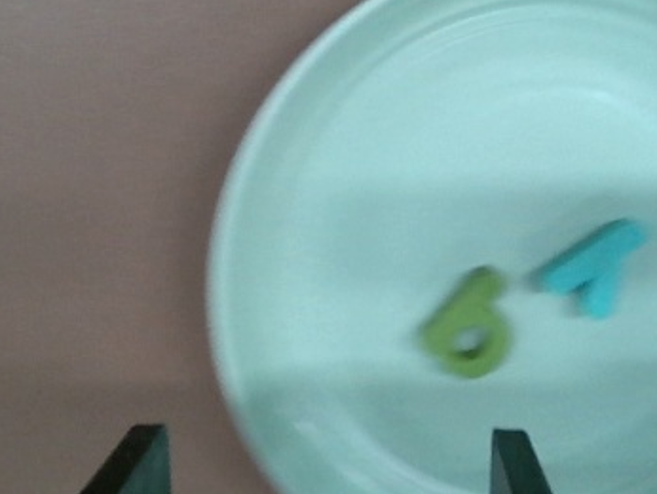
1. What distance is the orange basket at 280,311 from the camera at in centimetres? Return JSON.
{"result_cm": null}
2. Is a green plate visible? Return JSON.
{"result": true}
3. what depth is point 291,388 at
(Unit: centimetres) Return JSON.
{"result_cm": 23}
